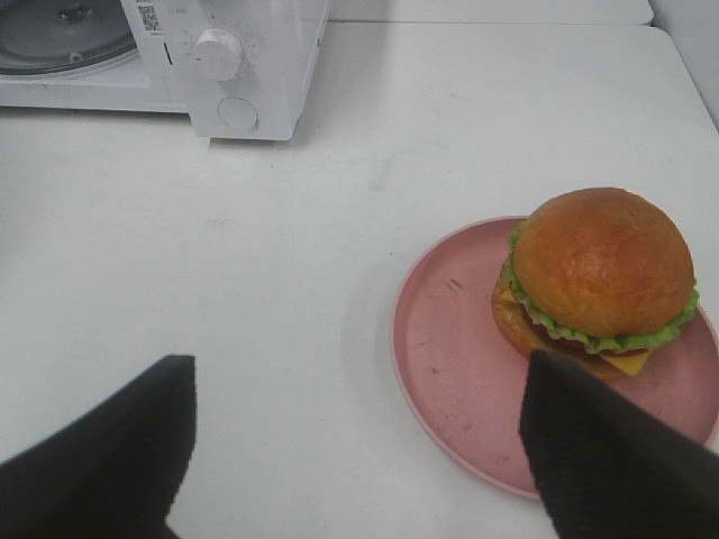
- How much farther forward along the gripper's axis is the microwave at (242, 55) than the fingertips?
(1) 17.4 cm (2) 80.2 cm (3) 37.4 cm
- (3)
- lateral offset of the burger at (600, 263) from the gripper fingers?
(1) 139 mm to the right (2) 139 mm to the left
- (1)
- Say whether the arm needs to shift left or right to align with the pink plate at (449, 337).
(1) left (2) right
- (2)
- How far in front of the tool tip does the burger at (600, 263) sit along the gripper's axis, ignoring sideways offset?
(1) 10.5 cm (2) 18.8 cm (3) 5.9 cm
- (2)
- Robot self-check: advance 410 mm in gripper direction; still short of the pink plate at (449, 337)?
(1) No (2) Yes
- (1)
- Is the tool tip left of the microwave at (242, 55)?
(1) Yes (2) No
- (2)
